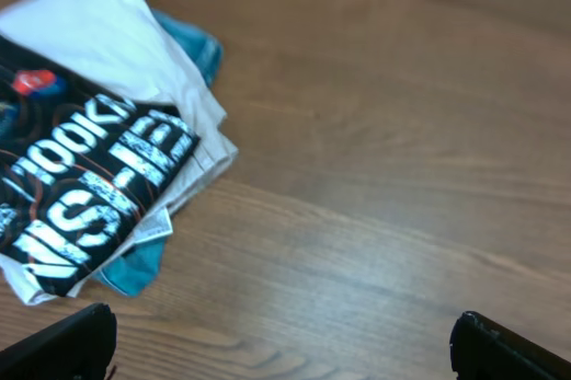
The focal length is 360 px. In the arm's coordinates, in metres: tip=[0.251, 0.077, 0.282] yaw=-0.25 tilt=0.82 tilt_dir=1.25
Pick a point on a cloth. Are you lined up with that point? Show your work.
Cloth: pixel (111, 43)
Going straight down, the gripper lands at: (262, 330)
Gap right in the picture ≈ -0.163 m
Gap up in the picture ≈ 0.269 m
Picture right, in the arm's axes = (cos(yaw), sin(yaw)) = (cos(-0.25), sin(-0.25)) = (0.969, -0.247)
Picture up, in the arm's axes = (-sin(yaw), cos(yaw)) = (0.247, 0.969)
Move = gap right × picture right + gap up × picture up = -0.163 × (0.969, -0.247) + 0.269 × (0.247, 0.969) = (-0.092, 0.301) m
Target = tip + move = (0.251, 0.077) + (-0.092, 0.301) = (0.159, 0.378) m
Length of the move = √((-0.092)² + 0.301²) = 0.315 m
Lined up (within 0.02 m)? 0.315 ≥ 0.02, so no
